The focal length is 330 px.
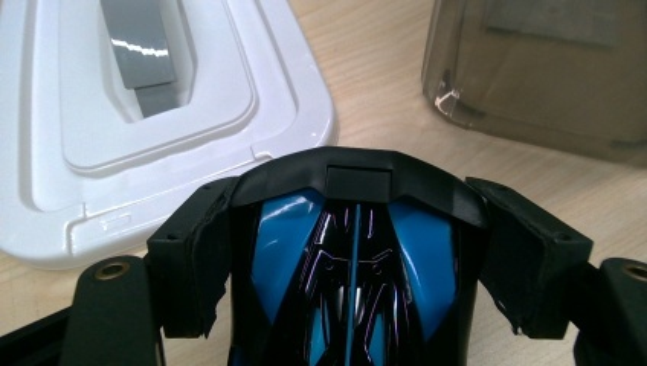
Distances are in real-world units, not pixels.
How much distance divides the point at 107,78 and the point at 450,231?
191 mm

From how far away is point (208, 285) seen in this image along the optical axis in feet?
0.228

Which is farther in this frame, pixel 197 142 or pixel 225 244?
pixel 197 142

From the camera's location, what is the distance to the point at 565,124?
0.158m

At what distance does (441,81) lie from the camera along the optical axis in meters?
0.173

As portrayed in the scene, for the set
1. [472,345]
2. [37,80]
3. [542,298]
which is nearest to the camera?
[542,298]

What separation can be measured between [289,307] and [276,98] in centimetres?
12.2

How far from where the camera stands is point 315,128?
0.155 meters

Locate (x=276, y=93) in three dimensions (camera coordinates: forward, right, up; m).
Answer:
(0.172, -0.023, 0.046)

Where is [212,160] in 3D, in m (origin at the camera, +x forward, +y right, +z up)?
(0.153, -0.050, 0.010)

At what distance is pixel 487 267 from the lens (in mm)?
80

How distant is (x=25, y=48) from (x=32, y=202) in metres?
0.109

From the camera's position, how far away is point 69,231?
0.139 m

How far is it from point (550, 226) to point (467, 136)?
0.104 metres

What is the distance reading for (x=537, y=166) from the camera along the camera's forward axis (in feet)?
0.506

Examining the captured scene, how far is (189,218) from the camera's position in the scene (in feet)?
0.230

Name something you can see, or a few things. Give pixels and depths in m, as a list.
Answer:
- blue-black toy (354, 281): 0.073 m

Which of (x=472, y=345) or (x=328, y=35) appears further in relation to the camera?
(x=328, y=35)
